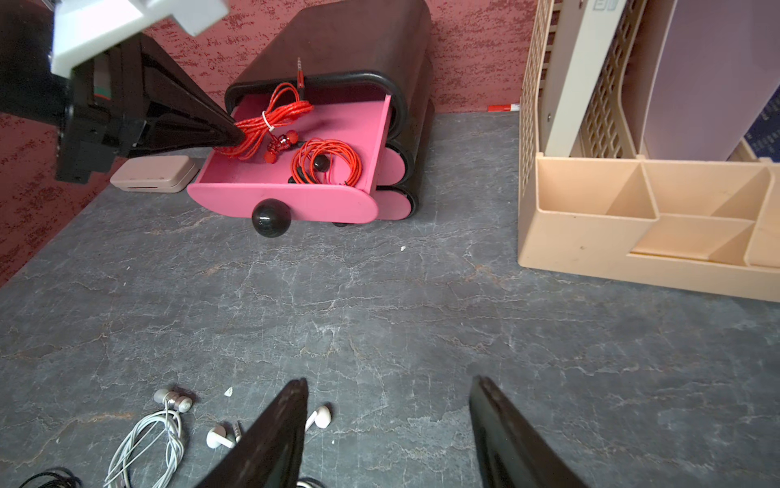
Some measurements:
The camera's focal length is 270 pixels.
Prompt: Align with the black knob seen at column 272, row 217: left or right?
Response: left

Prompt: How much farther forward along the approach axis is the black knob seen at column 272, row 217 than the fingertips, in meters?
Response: 0.138

